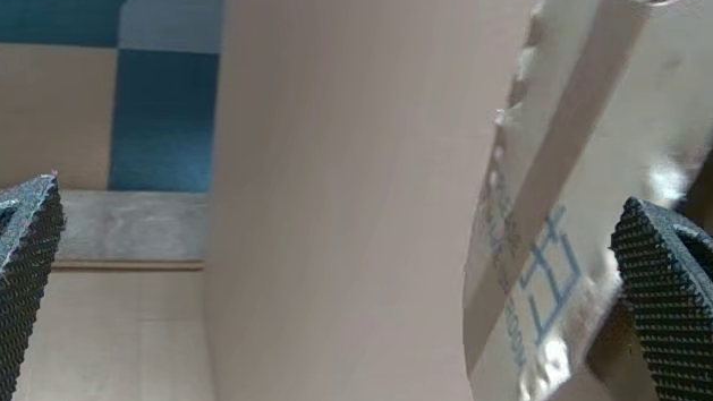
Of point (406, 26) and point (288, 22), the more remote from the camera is point (288, 22).
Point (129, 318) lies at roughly 1.27 m from the camera.
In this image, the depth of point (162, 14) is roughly 2.22 m.
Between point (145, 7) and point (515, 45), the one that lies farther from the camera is point (145, 7).
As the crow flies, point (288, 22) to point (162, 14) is 1.69 m.
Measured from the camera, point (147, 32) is 2.11 m away.
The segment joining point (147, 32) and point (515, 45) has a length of 1.98 m.
